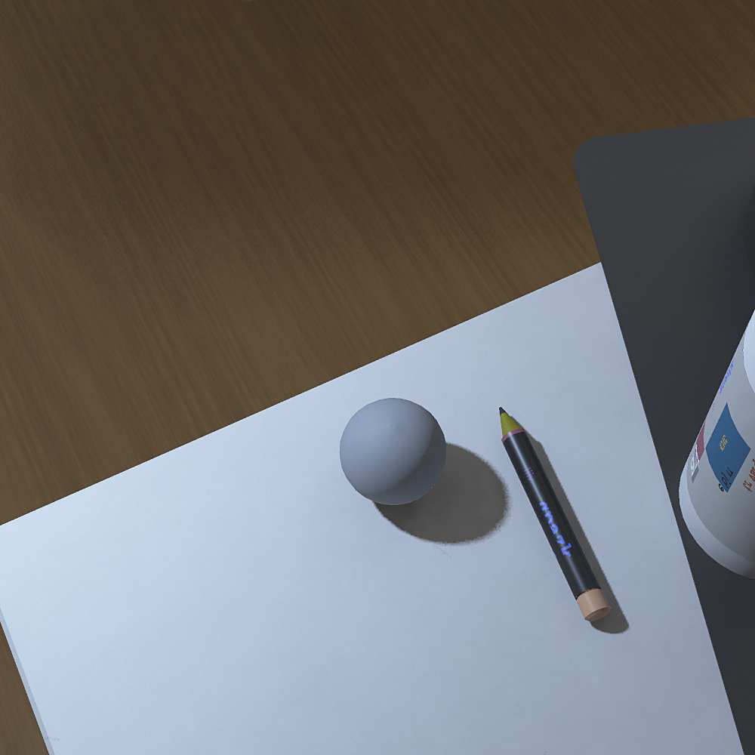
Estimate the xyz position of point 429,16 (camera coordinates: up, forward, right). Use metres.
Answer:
(0.464, 1.642, 0.067)

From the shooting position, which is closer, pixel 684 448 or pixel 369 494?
pixel 369 494

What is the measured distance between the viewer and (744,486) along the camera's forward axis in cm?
42.1

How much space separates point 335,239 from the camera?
1468 millimetres

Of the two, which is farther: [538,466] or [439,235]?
[439,235]

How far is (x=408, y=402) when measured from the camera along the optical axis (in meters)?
0.469

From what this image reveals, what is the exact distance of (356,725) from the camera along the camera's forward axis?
44.4cm

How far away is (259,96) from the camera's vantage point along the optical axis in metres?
1.578

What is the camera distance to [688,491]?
18.49 inches

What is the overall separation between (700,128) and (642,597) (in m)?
0.226

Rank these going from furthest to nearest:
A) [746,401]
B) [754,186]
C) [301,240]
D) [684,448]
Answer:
[301,240] → [754,186] → [684,448] → [746,401]

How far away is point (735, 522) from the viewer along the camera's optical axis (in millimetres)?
442

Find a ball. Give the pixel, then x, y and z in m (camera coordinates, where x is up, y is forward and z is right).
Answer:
(392, 451), at (-0.026, 0.454, 0.006)

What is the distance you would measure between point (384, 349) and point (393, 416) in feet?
3.069

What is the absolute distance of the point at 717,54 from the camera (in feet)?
5.261

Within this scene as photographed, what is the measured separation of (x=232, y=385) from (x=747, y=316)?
0.904 metres

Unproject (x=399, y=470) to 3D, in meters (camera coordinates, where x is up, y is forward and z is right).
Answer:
(-0.033, 0.455, 0.008)

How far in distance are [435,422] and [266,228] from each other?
40.84 inches
